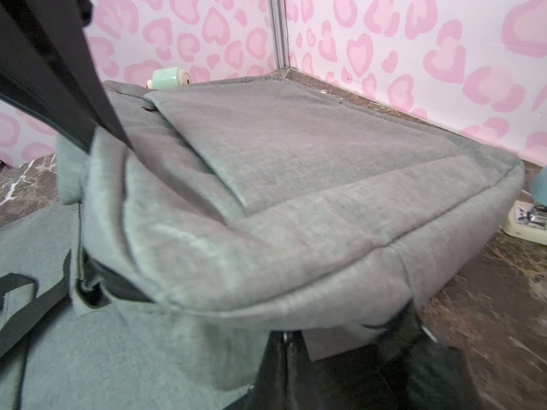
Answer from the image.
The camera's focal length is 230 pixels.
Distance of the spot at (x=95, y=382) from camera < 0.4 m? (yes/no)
yes
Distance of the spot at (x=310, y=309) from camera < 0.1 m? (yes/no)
yes
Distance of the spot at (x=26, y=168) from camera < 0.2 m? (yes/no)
no
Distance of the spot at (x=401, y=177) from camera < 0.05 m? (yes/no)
no
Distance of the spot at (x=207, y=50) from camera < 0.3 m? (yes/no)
no
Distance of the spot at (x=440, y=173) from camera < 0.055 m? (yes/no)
no
